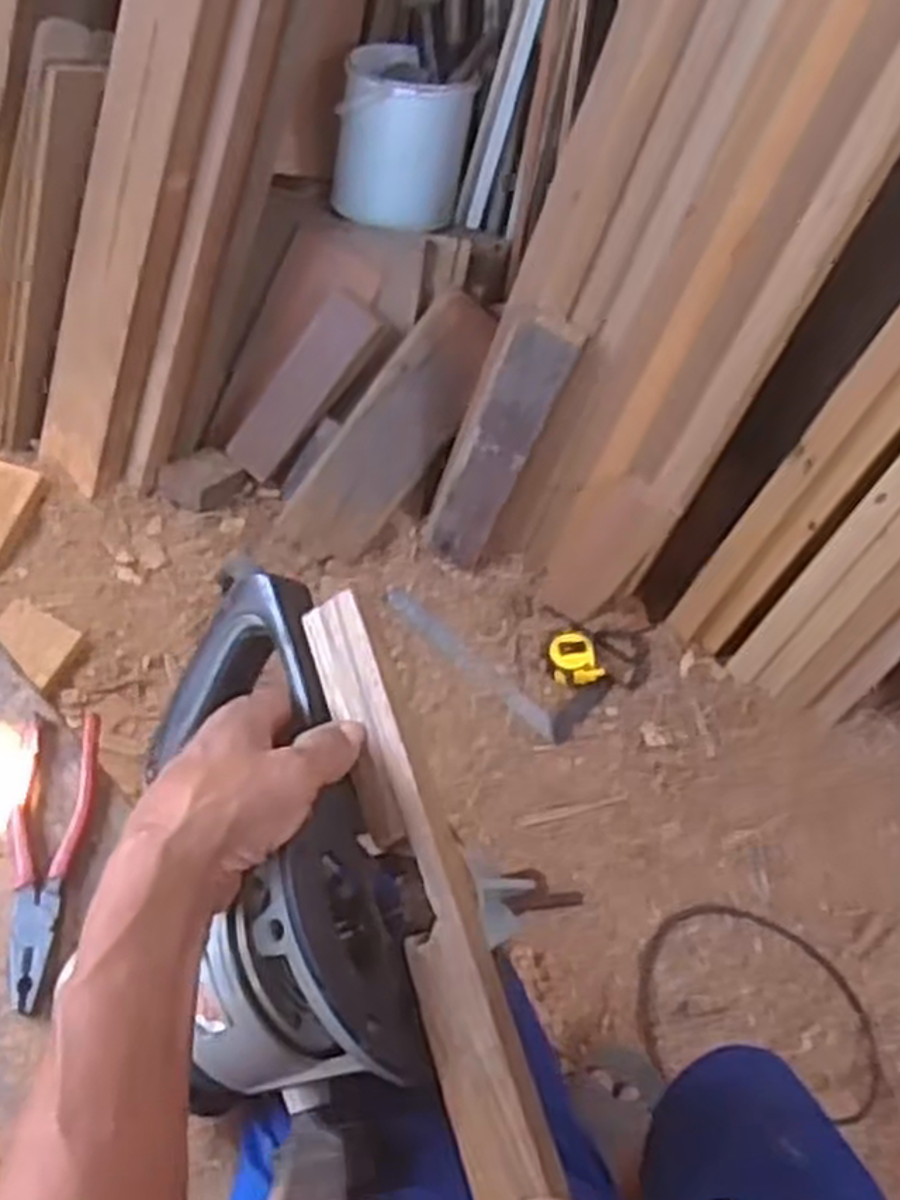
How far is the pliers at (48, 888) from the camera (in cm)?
69.8
